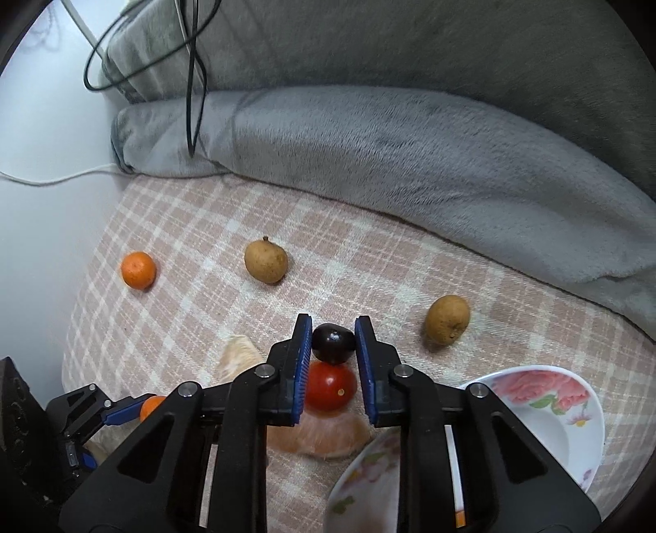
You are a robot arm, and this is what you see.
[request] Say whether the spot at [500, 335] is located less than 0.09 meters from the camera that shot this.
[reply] no
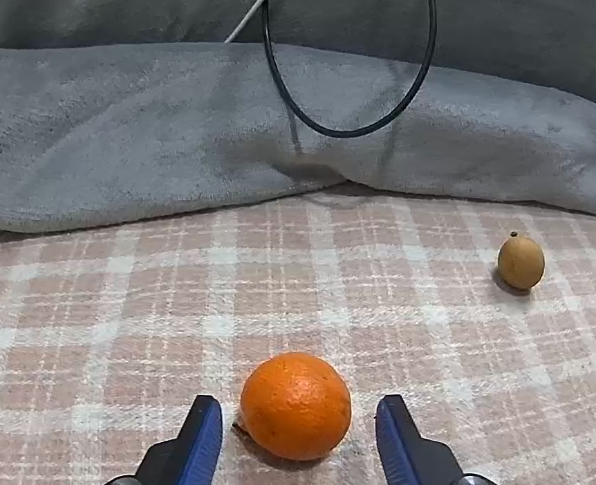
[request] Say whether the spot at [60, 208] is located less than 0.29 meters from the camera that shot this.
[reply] yes
